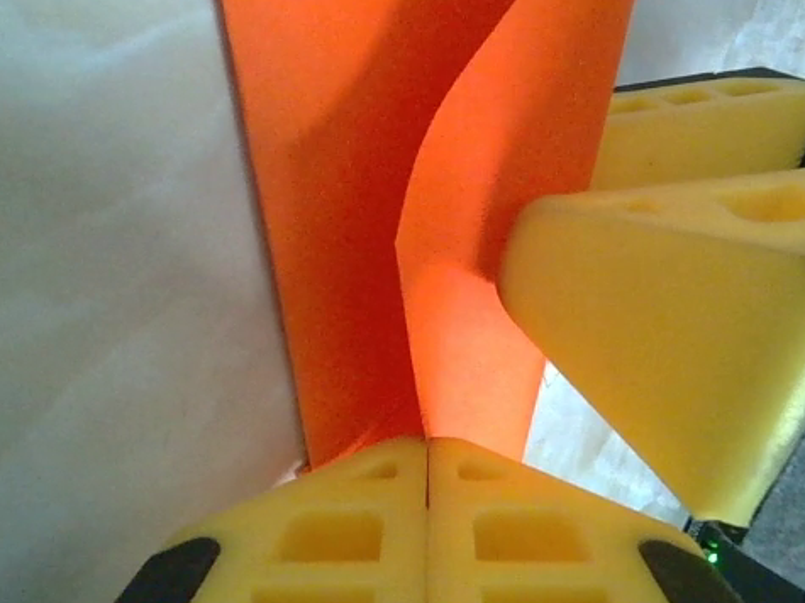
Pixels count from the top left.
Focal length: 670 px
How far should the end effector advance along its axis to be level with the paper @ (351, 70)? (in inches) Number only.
0.5
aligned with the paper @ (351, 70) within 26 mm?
no
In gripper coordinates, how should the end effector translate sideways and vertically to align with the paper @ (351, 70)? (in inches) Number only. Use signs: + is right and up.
[-0.4, 2.1]
